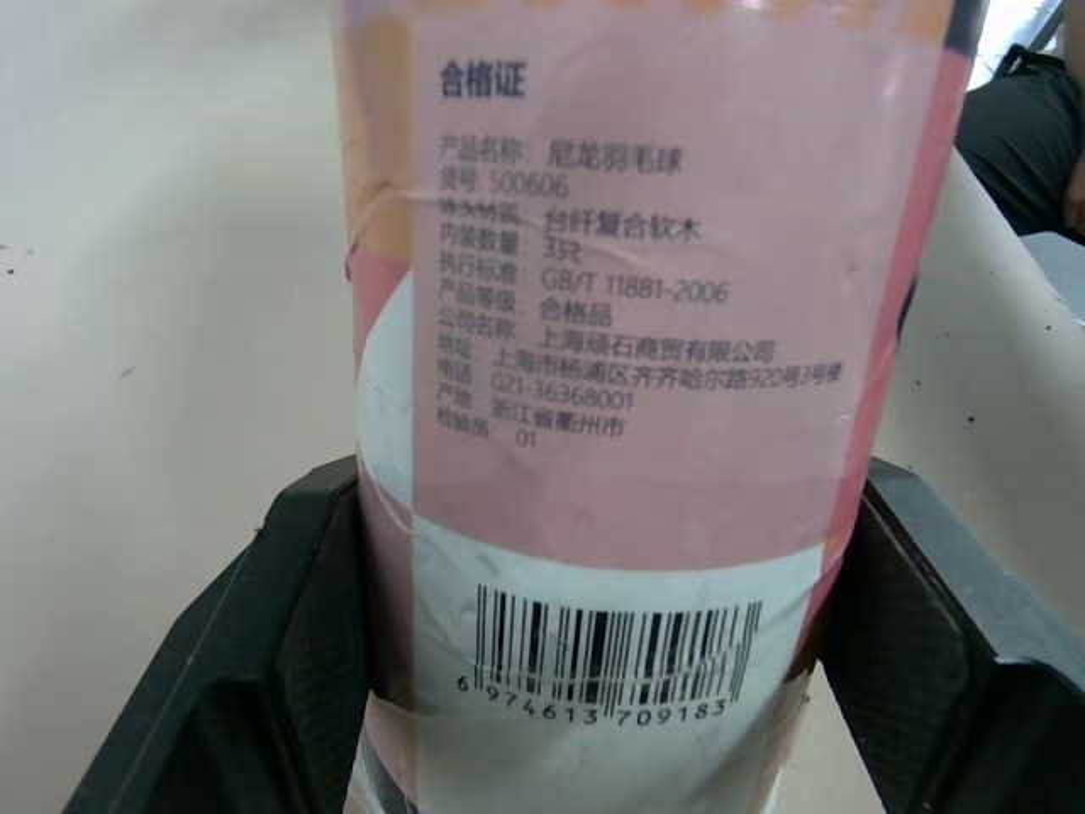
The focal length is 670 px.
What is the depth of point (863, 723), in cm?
7.2
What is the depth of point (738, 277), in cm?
5.4
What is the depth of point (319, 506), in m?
0.071
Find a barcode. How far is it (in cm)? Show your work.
Location: (607, 660)
Endpoints: (477, 645), (748, 662)
Size in the image = √((748 − 477)² + (662 − 645)²) = 272 px
Actual size ≈ 2.6 cm
Depth = focal length × actual size / size in the image = 670 × 2.6 / 272 = 6.4 cm
